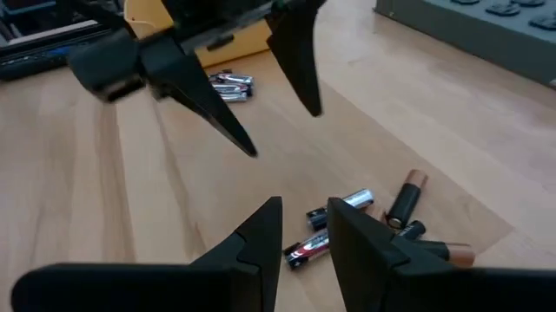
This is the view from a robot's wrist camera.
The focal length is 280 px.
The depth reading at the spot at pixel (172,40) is 15.1 centimeters.
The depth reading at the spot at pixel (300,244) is 18.2 centimeters.
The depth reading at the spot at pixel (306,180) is 23.0 centimeters.
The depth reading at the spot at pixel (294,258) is 17.5 centimeters.
